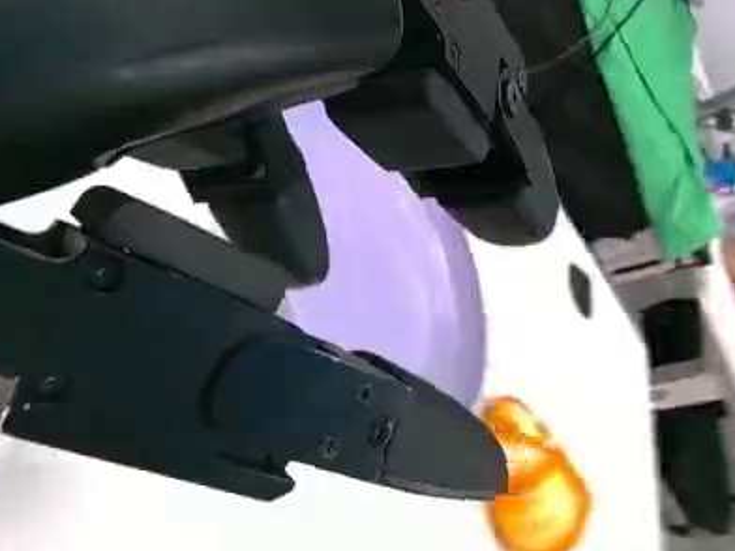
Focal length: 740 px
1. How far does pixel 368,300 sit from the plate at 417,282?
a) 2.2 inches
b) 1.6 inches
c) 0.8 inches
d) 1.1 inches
a) 2.2 inches
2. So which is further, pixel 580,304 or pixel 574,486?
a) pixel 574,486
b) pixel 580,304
b) pixel 580,304
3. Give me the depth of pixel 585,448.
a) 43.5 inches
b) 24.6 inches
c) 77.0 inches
b) 24.6 inches
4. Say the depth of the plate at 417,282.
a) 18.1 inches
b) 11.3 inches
a) 18.1 inches
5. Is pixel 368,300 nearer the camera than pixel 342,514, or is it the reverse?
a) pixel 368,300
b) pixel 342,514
b) pixel 342,514
